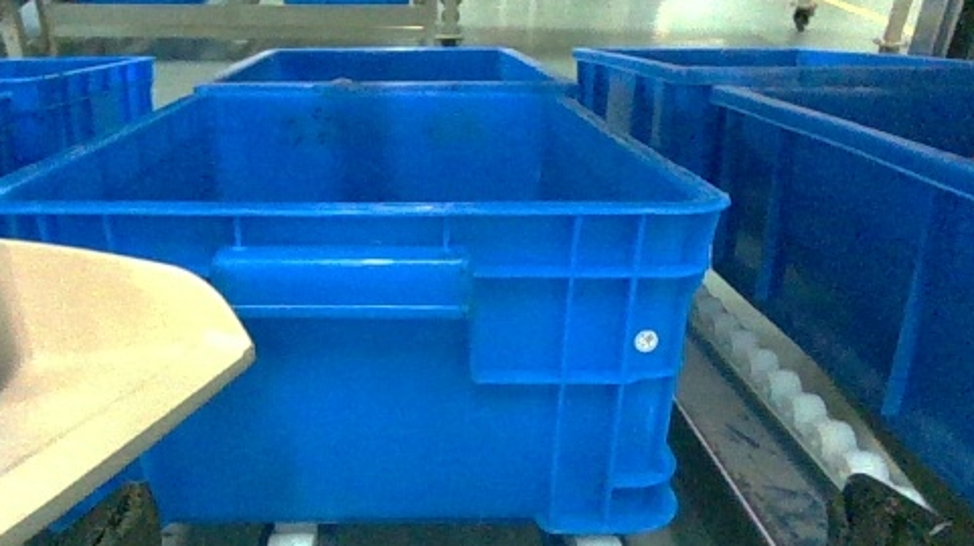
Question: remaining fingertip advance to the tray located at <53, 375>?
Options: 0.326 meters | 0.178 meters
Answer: 0.178 meters

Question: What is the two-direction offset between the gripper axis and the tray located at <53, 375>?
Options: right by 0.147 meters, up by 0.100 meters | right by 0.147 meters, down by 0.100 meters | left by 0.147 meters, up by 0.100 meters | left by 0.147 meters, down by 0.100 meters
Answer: left by 0.147 meters, down by 0.100 meters

